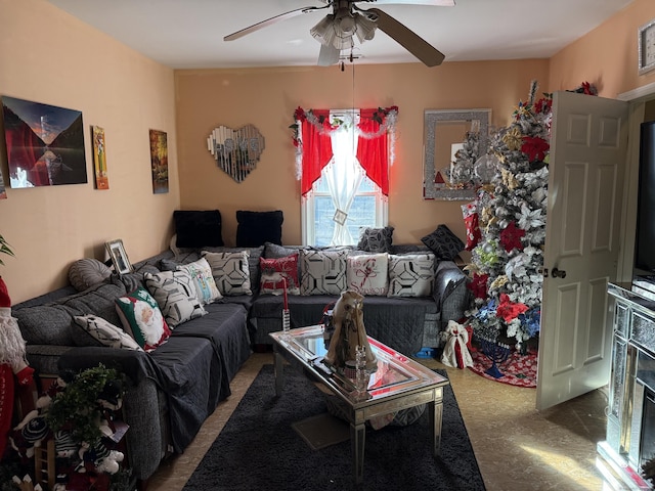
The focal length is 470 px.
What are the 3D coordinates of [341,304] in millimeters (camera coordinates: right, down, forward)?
(75, 318, 2566)

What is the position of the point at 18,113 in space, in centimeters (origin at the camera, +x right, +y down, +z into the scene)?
(-179, -77, 275)

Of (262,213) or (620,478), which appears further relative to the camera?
(262,213)

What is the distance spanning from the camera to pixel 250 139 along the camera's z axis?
4.84m

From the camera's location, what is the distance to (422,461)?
255cm

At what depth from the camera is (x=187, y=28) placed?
3492 mm

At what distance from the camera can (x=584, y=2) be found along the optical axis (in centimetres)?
304

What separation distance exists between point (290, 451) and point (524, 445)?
1.33 metres

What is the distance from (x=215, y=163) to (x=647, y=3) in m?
3.77

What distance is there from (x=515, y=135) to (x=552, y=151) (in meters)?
0.83

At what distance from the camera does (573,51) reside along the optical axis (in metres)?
3.96

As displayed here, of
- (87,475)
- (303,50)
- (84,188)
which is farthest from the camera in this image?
(303,50)

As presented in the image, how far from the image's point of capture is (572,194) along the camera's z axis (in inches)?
115

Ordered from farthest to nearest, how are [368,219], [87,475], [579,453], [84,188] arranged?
[368,219] > [84,188] > [579,453] > [87,475]

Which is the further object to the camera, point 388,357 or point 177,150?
point 177,150

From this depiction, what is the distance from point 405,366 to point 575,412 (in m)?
1.29

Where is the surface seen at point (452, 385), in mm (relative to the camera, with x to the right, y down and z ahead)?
(921, 1027, 3490)

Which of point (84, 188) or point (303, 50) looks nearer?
point (84, 188)

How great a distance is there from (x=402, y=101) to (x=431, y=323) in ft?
7.22

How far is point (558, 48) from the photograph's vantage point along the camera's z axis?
4.16 metres

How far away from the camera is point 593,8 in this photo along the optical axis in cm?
315

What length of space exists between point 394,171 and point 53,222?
9.99 ft

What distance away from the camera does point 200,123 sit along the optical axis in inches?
193
